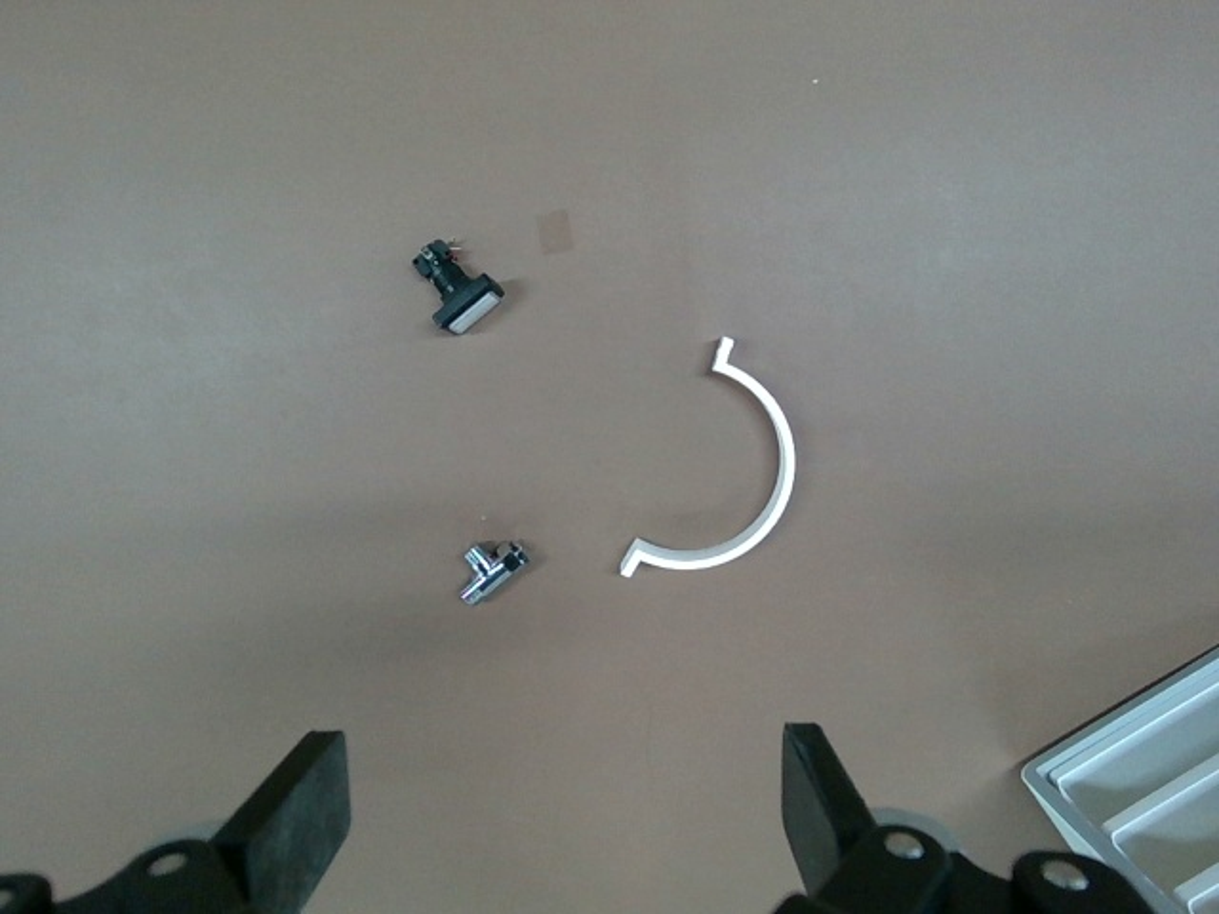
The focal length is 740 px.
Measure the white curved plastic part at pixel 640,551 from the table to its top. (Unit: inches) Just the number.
0.7
